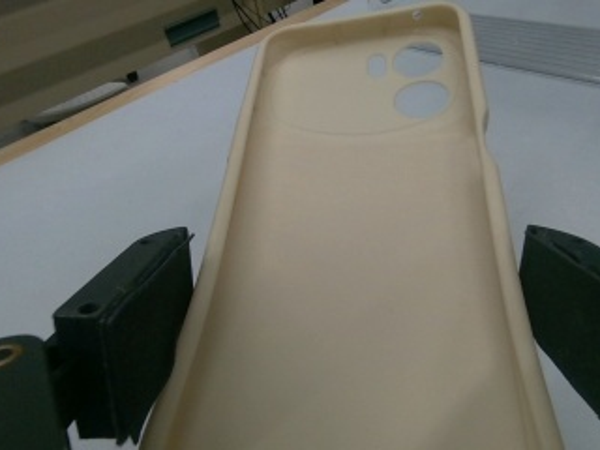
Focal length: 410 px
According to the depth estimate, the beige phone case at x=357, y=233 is 10.3 centimetres from the camera.
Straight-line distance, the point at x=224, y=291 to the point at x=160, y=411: 2.9 centimetres.
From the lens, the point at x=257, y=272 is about 10.0 centimetres away.
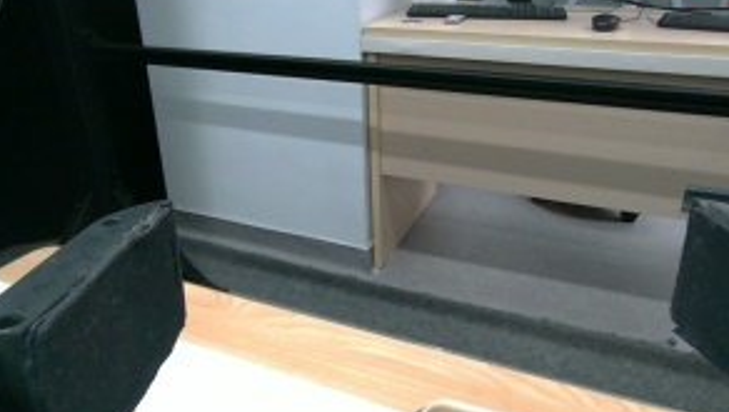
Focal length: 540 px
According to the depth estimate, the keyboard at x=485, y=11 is 144.4 centimetres from the camera.
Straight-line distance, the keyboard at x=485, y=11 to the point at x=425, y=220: 81.5 centimetres.
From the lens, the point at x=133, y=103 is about 156.2 centimetres away.
